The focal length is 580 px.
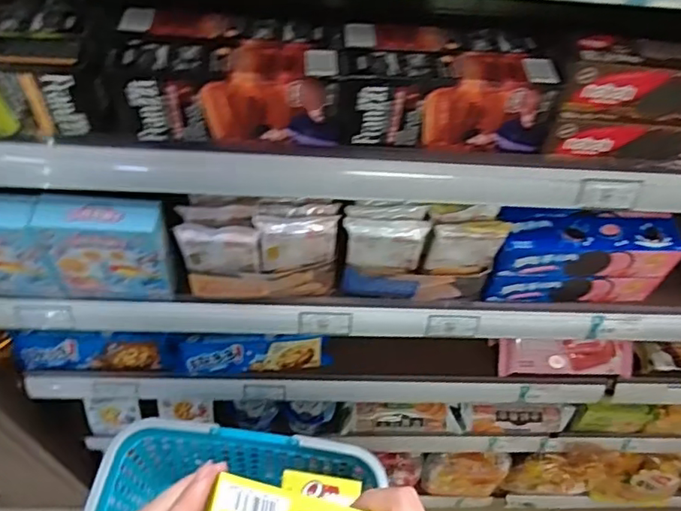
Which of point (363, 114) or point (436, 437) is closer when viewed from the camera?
point (363, 114)

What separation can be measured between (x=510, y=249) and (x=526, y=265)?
0.035 m

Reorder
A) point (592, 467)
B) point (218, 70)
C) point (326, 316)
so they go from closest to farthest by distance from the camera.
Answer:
point (218, 70), point (326, 316), point (592, 467)

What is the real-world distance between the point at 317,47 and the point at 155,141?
174 millimetres

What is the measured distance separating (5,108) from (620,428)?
1.078 m

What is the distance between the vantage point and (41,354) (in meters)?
0.814

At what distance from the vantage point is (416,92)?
1.699 feet

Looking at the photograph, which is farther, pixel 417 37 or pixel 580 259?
pixel 580 259

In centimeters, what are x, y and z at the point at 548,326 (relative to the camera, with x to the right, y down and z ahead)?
(25.7, 8.8, 71.4)

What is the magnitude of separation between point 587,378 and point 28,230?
79.7 cm

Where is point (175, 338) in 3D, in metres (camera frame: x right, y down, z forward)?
(-0.233, 0.117, 0.815)

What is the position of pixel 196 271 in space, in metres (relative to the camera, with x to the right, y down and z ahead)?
(-0.156, 0.017, 0.624)

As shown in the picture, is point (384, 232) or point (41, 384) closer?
point (384, 232)

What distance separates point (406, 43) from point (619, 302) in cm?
42.4

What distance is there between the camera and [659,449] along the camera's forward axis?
3.669ft

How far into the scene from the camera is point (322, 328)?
0.699m

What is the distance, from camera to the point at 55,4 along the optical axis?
52.6 cm

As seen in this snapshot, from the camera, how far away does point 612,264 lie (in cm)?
66.5

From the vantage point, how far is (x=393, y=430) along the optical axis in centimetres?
106.8

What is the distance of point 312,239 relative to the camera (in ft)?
2.023

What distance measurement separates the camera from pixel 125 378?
2.818ft

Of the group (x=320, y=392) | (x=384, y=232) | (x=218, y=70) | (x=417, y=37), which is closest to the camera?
(x=218, y=70)

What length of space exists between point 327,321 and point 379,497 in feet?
1.290
